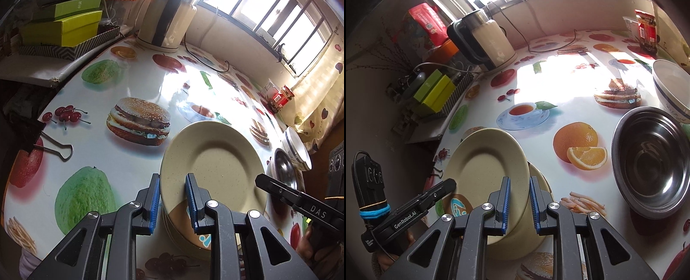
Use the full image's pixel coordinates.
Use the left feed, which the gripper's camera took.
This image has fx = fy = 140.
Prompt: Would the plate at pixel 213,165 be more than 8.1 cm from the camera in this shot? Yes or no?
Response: Yes.

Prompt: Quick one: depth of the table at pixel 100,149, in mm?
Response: Along the camera's viewing axis, the table at pixel 100,149 is 157 mm out.

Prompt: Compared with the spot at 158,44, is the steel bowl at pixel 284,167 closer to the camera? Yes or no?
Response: Yes.

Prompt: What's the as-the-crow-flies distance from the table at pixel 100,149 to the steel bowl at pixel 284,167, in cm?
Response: A straight line from the table at pixel 100,149 to the steel bowl at pixel 284,167 would be 39.6 cm long.

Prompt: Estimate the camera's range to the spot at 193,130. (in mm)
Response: The spot at 193,130 is at a depth of 148 mm.

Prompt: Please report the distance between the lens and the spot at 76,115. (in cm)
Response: Seen from the camera, the spot at 76,115 lies at a depth of 16.5 cm.

